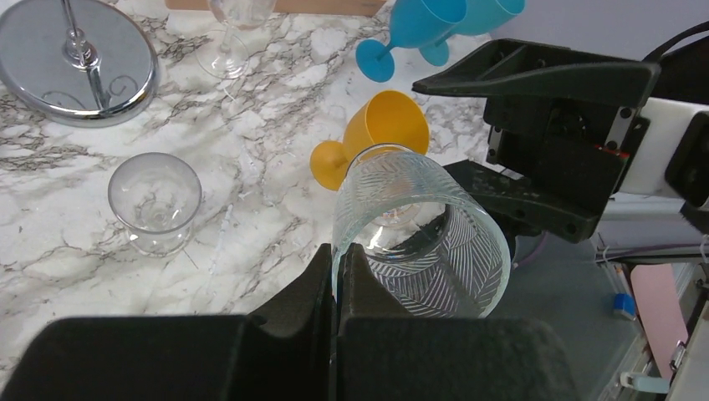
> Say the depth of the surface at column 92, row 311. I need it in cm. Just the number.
37.0
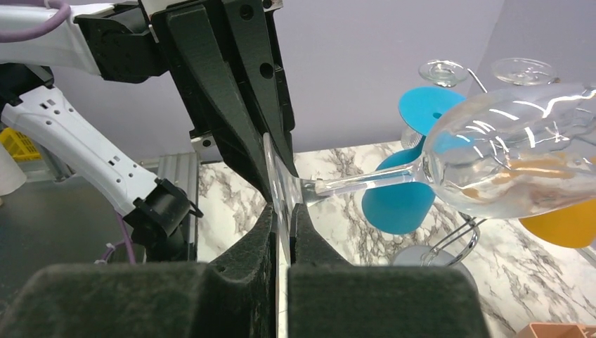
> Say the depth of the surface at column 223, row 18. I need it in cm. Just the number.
16.4
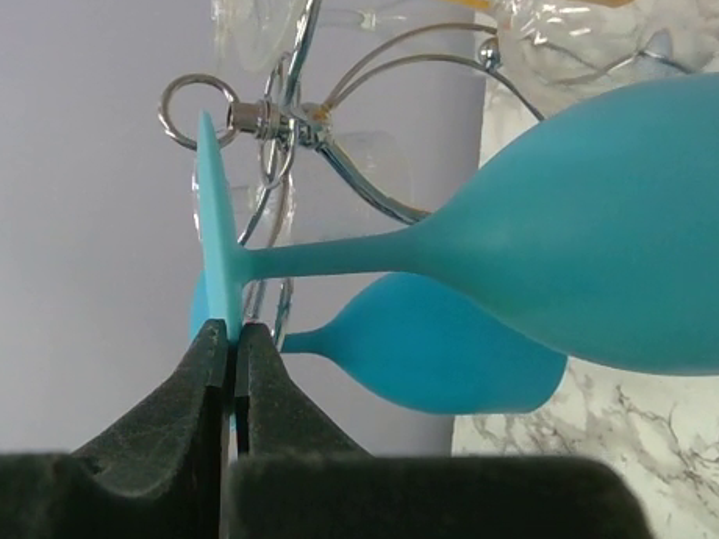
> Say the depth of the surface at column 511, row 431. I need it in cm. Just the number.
69.2
